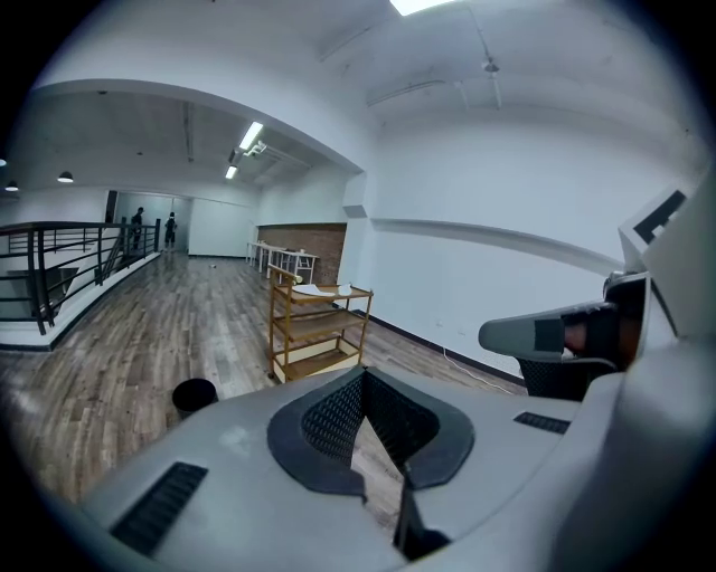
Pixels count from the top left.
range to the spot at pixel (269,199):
16.5 ft
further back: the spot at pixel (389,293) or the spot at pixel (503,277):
the spot at pixel (389,293)
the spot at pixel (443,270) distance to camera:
6.1 ft
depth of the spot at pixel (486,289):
5.1 ft
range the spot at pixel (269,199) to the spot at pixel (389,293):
17.8 ft
